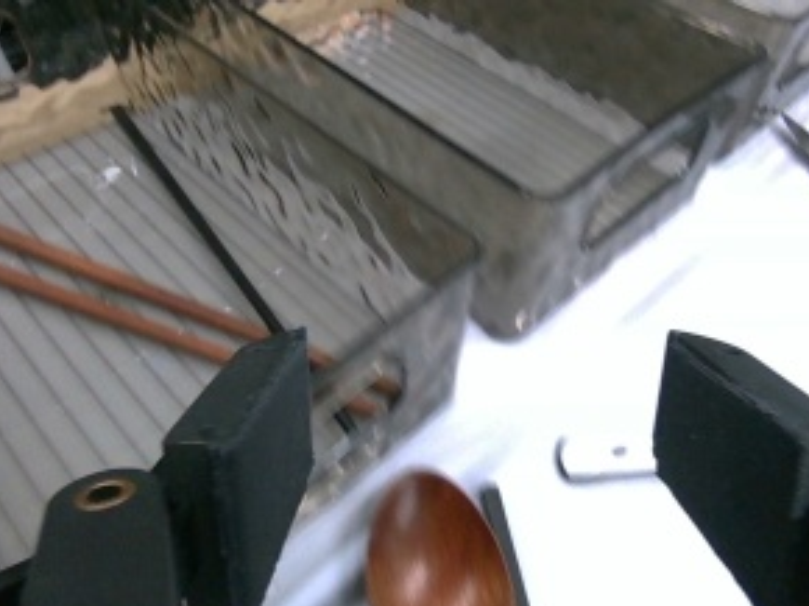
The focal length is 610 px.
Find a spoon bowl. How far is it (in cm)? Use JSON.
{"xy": [442, 579], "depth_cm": 18.0}
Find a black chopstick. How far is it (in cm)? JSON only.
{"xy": [511, 573], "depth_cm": 19.4}
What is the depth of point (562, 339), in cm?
25.2
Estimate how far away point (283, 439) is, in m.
0.09
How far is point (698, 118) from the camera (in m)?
0.24
